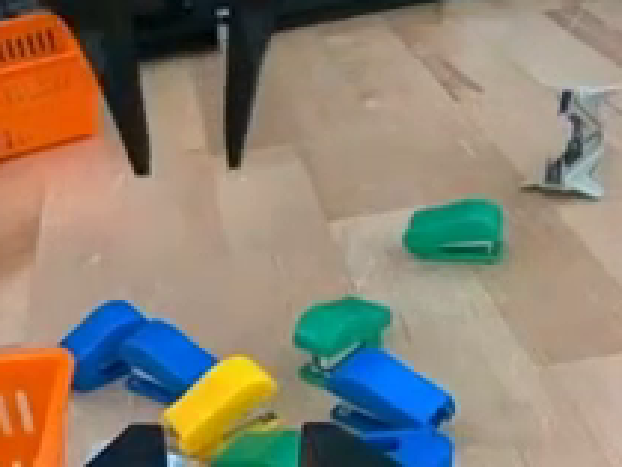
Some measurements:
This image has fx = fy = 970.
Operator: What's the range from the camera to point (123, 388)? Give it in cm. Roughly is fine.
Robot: 37 cm.
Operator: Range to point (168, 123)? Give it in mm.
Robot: Point (168, 123) sits about 605 mm away.
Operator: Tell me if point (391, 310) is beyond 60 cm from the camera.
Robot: no
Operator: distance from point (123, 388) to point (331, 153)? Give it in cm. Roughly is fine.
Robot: They're about 22 cm apart.
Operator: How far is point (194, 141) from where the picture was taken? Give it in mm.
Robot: Around 576 mm.
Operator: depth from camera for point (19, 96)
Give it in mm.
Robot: Maybe 568 mm.
